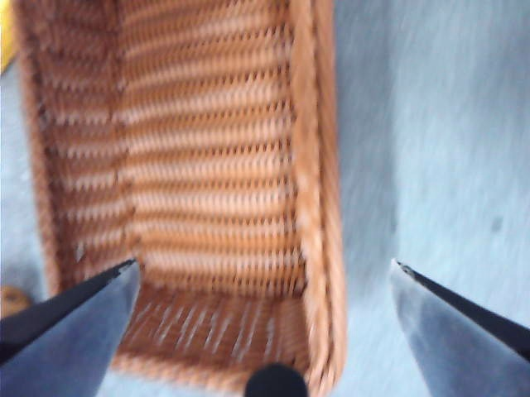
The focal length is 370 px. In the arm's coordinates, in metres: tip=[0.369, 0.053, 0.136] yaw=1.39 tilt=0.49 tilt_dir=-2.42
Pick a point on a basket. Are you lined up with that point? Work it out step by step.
Basket: pixel (208, 183)
Going straight down, the gripper lands at: (320, 251)
Gap right in the image ≈ -0.096 m
Gap up in the image ≈ 0.028 m
Image right, in the arm's axes = (cos(yaw), sin(yaw)) = (cos(1.39), sin(1.39)) = (0.180, 0.984)
Image up, in the arm's axes = (-sin(yaw), cos(yaw)) = (-0.984, 0.180)
Move = gap right × image right + gap up × image up = -0.096 × (0.180, 0.984) + 0.028 × (-0.984, 0.180) = (-0.045, -0.089) m
Target = tip + move = (0.369, 0.053) + (-0.045, -0.089) = (0.324, -0.036) m
Length of the move = √((-0.045)² + (-0.089)²) = 0.100 m
Lined up (within 0.02 m)? 0.100 ≥ 0.02, so no
